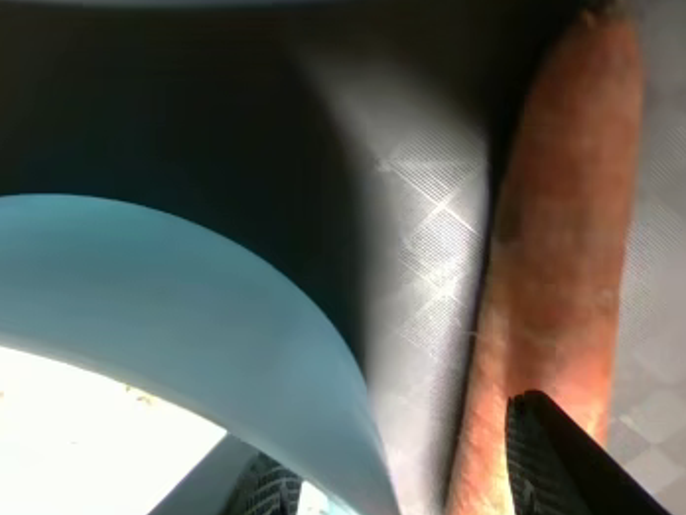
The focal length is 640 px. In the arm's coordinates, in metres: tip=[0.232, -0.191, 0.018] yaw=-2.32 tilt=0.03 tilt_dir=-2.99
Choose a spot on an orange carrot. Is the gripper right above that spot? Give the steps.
Orange carrot: pixel (545, 346)
Where the gripper would land: (394, 315)
Error right in the picture: about 0.024 m
Error up in the picture: about 0.007 m, after correcting for the viewing angle (in raw pixels, the point is below the landing spot)
Picture right, in the arm's axes = (cos(yaw), sin(yaw)) = (cos(-2.32), sin(-2.32)) = (-0.681, -0.732)
Picture up, in the arm's axes = (-sin(yaw), cos(yaw)) = (0.732, -0.681)
Move = error right * picture right + error up * picture up = 0.024 * (-0.681, -0.732) + 0.007 * (0.732, -0.681) = (-0.011, -0.022) m
New position = tip + move = (0.232, -0.191) + (-0.011, -0.022) = (0.221, -0.213) m
Length of the move = sqrt((-0.011)^2 + (-0.022)^2) = 0.025 m
Lined up (within 0.02 m)? 0.025 >= 0.02, so no
